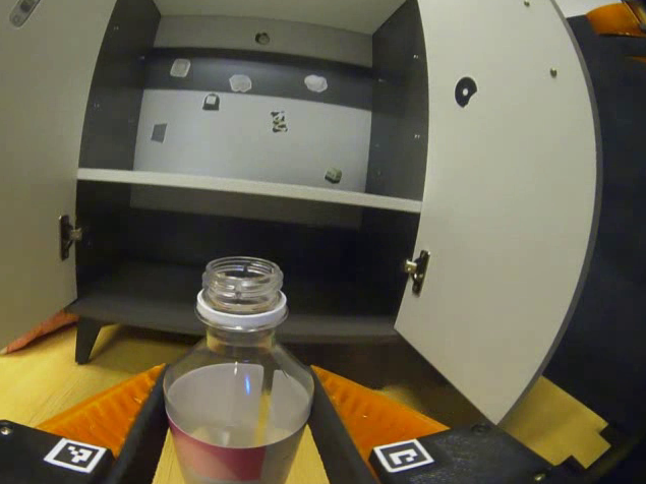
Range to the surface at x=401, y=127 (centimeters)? I'd say 50.5 centimeters.
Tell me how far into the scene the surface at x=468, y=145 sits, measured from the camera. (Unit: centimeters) About 32.6 centimeters.
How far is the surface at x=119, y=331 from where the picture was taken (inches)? I'd estimate 18.0 inches.
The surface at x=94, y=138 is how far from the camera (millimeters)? Roughly 364 millimeters.
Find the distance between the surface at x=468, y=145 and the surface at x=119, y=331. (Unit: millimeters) It comes to 603 millimeters.
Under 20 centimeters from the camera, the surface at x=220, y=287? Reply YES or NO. YES
